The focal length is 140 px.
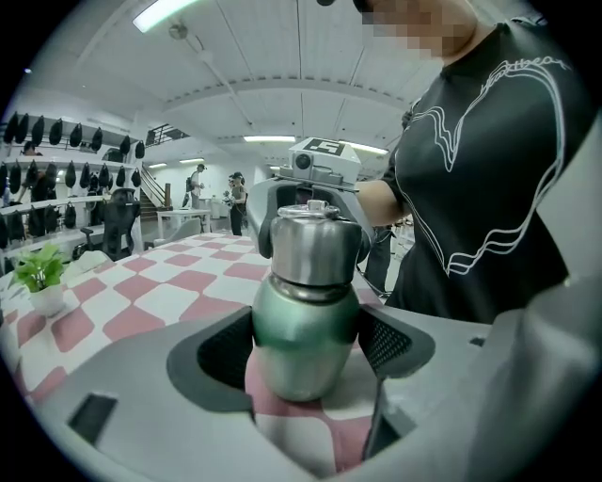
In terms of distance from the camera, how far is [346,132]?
9.281 ft

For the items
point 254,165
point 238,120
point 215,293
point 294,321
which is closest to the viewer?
point 294,321

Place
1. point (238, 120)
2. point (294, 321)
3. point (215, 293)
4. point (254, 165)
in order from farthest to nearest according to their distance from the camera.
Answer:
point (254, 165) > point (238, 120) > point (215, 293) > point (294, 321)

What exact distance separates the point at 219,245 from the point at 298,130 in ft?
12.297

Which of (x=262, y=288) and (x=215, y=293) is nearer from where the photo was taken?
(x=262, y=288)

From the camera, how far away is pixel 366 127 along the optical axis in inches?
97.08

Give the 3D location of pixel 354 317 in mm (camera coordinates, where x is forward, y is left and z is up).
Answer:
(82, -33, -51)

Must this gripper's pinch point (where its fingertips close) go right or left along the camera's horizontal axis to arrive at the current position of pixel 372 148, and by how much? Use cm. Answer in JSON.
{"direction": "right", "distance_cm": 159.9}

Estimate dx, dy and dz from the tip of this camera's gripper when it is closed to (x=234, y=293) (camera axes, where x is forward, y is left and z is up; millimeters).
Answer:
(99, 119, -35)

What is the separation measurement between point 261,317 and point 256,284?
0.176 m

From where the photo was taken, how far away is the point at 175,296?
0.167 m

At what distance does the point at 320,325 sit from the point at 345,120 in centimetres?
351.0

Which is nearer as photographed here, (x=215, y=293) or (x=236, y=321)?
(x=236, y=321)

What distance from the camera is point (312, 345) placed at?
74 mm

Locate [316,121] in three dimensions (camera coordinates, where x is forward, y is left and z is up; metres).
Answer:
(2.567, -0.293, 2.549)

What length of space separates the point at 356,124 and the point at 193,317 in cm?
365.2

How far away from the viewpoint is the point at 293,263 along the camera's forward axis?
81mm

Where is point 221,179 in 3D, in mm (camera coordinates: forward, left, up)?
(4498, 2944, 2154)

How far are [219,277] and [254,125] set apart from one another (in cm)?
393.7

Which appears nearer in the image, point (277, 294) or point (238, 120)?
point (277, 294)

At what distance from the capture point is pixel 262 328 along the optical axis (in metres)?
0.080

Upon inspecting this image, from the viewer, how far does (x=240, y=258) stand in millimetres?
349

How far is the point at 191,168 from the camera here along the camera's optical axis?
4180 mm

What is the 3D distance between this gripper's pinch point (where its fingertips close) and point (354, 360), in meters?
0.090

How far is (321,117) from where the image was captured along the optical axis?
237.6 cm

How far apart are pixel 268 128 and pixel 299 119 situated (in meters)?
0.915

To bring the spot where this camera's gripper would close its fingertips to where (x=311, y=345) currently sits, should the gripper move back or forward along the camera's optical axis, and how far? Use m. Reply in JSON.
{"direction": "back", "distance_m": 0.036}
